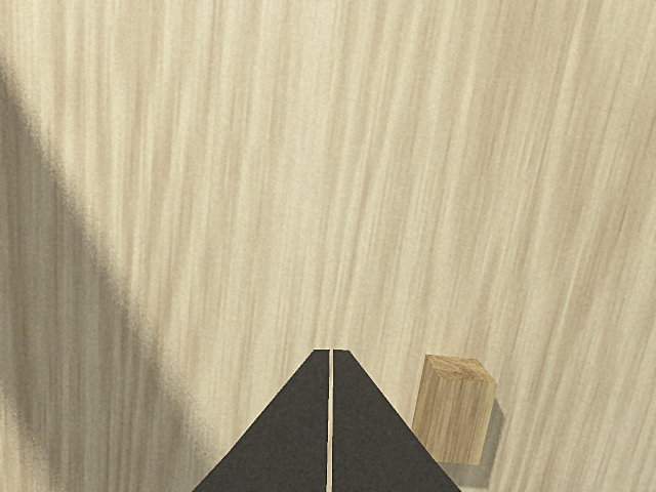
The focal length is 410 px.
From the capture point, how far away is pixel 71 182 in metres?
0.206

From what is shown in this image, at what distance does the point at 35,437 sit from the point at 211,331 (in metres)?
0.120

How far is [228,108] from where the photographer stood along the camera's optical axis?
202 mm

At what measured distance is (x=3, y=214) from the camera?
20.8cm

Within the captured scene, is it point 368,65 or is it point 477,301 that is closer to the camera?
point 368,65

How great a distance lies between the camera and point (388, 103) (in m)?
0.204

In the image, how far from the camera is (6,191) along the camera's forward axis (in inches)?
8.10

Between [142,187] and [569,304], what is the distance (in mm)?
238

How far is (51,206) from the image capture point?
0.208 meters

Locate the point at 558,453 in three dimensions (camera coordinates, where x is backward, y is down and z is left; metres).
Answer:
(-0.252, 0.127, -0.140)

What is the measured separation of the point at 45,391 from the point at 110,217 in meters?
0.107

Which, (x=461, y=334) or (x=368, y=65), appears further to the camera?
(x=461, y=334)

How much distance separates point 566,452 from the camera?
252 millimetres

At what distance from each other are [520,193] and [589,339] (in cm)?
9.7

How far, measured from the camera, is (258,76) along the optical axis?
199 mm

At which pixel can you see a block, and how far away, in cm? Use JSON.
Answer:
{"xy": [453, 408], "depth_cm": 21.3}

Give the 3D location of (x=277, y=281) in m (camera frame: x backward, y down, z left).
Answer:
(-0.222, 0.019, 0.027)
